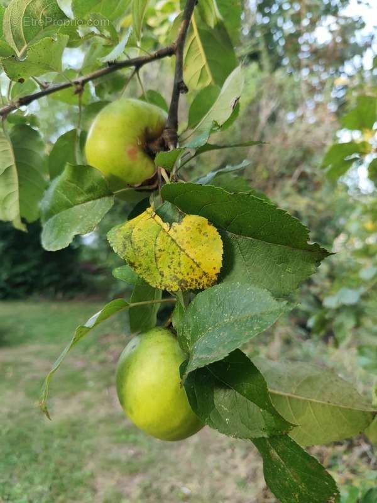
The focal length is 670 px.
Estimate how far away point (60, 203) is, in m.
0.453
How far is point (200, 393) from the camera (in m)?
0.370
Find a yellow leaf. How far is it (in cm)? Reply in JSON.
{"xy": [170, 251], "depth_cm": 37.7}
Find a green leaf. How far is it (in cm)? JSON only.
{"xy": [252, 237], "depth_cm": 38.1}
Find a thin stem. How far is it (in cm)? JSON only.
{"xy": [153, 302], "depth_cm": 43.9}
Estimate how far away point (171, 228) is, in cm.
38.4
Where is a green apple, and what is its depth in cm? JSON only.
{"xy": [155, 386], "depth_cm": 40.7}
